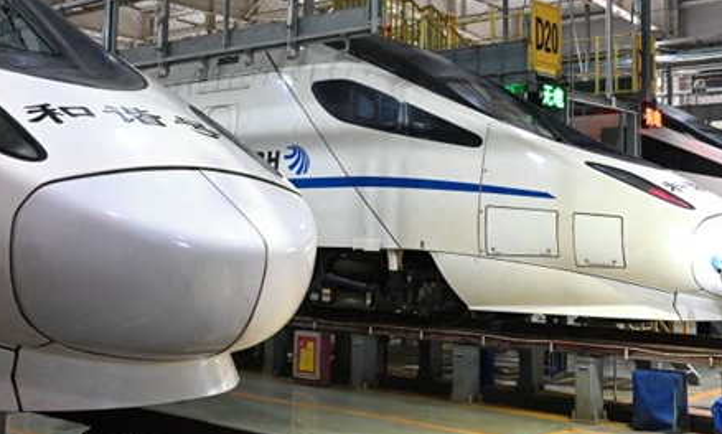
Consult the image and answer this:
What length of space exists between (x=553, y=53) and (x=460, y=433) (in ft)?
21.1

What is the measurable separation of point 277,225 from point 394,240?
504 centimetres

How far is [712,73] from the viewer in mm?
27281

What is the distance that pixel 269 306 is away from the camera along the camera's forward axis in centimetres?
379

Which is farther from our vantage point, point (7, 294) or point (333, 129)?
point (333, 129)

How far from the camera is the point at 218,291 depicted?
355cm

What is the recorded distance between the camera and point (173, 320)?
3.54 metres

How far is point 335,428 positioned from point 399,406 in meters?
1.12

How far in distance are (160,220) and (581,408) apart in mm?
5584

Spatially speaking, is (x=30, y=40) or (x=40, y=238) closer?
(x=40, y=238)

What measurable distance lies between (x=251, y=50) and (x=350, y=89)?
104 cm

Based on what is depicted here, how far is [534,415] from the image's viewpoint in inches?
328

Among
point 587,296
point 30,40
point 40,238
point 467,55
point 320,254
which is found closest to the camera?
point 40,238

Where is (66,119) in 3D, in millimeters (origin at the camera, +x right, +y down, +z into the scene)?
(-1157, -384, 3907)

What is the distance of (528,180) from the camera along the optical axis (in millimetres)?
8243

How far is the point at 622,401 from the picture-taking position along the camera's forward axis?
30.5 feet

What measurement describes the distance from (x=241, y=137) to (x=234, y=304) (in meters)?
6.36

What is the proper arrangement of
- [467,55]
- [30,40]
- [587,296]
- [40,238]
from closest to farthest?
[40,238] → [30,40] → [587,296] → [467,55]

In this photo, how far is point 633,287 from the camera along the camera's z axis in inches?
316

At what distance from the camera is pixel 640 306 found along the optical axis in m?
8.00

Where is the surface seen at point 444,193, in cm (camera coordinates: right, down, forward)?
(74, -20, 858)

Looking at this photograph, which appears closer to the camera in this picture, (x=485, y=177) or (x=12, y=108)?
(x=12, y=108)

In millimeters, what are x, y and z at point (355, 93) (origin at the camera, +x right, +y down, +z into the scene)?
(-51, -1161, 9167)
